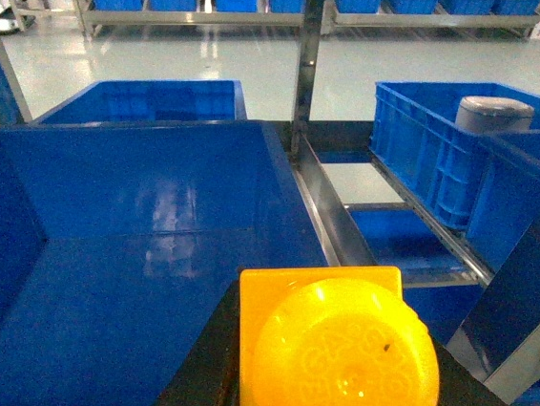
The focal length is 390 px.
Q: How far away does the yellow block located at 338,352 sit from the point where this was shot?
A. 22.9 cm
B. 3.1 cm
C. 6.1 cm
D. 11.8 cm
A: C.
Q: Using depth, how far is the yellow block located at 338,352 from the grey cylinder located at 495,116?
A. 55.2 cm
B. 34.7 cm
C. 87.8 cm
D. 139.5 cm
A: C.
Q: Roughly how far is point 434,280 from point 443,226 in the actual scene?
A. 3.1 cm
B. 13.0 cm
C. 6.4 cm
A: B.
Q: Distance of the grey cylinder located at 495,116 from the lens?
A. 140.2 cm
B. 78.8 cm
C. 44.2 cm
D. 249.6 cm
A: B.
